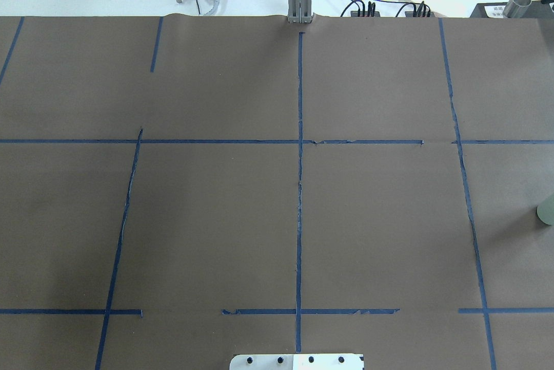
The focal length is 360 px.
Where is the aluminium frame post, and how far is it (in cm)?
(299, 11), 99.2 cm
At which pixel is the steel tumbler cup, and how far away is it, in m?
(512, 10), 1.074 m
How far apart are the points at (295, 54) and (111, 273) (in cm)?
71.1
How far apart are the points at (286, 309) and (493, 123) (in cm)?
68.9
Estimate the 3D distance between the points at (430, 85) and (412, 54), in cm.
10.8
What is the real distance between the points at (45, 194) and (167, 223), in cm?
30.4
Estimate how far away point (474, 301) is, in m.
0.765
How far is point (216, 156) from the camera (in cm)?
88.4
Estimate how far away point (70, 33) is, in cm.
101.6
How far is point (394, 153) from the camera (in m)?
0.887
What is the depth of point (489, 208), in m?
0.837
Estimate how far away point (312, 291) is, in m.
0.766
